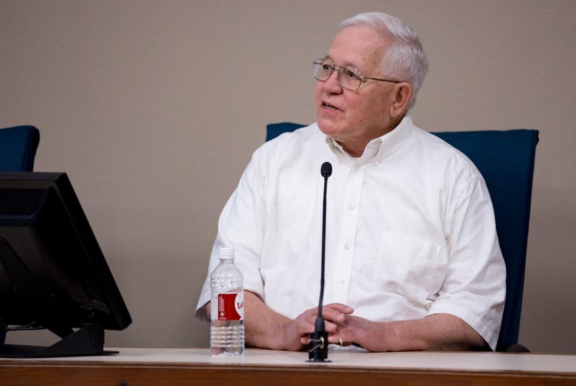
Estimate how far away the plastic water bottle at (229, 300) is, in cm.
537.8
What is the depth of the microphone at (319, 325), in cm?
525.2
